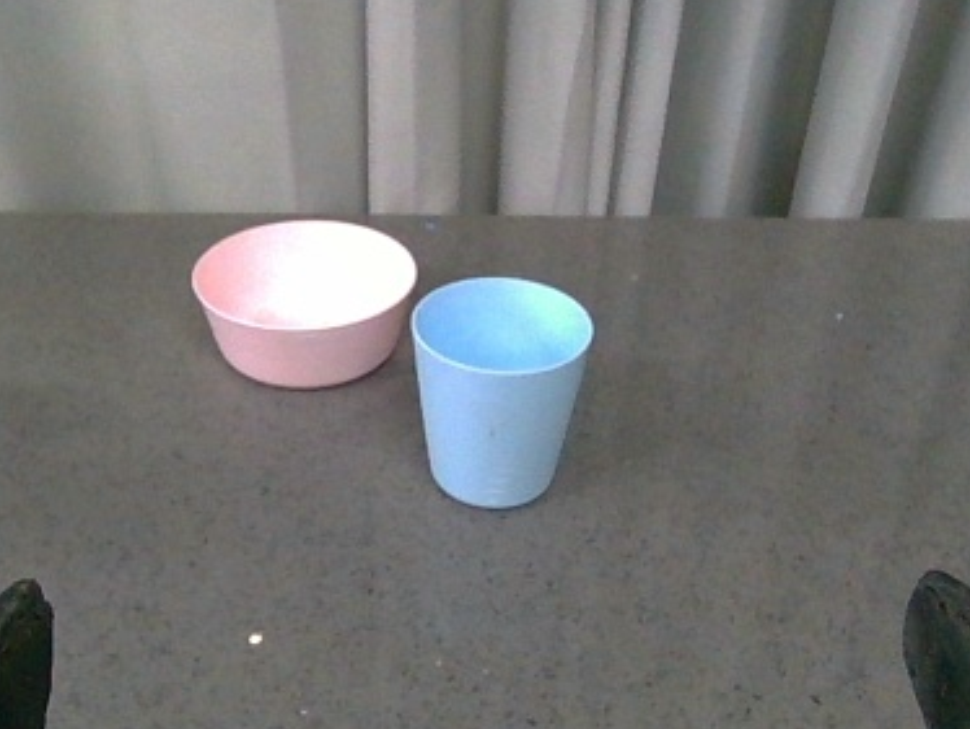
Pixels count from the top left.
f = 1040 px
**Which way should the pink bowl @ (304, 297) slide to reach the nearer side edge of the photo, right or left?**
left

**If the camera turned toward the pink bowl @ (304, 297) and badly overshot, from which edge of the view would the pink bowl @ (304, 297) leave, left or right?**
right

